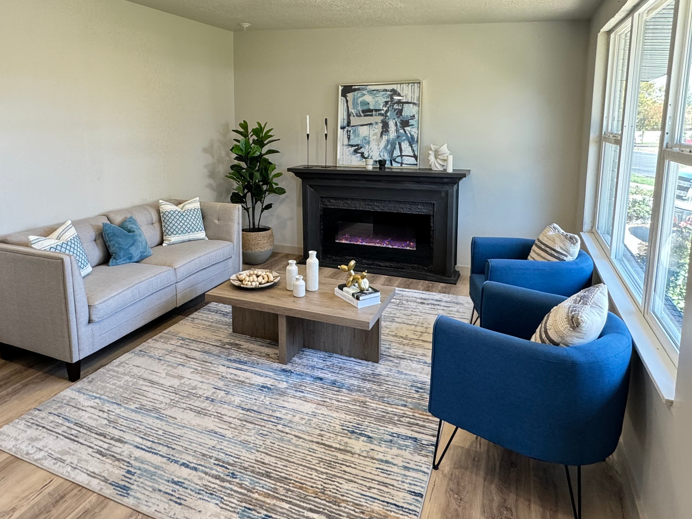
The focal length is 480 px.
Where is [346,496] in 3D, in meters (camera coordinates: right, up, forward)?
(-0.02, -0.92, 2.07)

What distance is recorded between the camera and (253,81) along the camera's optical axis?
5.05 m

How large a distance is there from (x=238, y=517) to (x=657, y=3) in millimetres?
3133

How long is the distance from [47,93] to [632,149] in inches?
149

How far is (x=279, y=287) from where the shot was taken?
317 cm

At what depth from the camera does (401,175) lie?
4.47 m

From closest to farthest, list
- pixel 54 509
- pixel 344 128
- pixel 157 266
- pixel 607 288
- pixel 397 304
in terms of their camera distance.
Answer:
pixel 54 509 → pixel 607 288 → pixel 157 266 → pixel 397 304 → pixel 344 128

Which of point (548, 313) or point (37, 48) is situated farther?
point (37, 48)

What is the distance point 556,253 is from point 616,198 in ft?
2.15

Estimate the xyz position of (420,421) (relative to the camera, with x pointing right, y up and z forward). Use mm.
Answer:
(353, -778, 2571)

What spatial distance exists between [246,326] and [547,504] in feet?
6.56

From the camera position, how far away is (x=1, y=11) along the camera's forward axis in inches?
103

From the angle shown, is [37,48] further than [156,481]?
Yes

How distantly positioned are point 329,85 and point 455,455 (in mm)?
3702

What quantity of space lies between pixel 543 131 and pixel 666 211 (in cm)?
260

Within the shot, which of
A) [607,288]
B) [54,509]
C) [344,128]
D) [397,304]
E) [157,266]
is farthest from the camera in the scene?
[344,128]

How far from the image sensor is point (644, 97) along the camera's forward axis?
8.57 feet

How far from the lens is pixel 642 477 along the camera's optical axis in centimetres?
204

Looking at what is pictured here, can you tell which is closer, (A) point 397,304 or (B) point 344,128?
(A) point 397,304

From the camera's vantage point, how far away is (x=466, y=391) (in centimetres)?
205

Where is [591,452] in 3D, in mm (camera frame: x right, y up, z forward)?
(872, -672, 1940)

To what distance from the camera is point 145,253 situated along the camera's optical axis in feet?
11.5

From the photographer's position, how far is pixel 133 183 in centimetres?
392
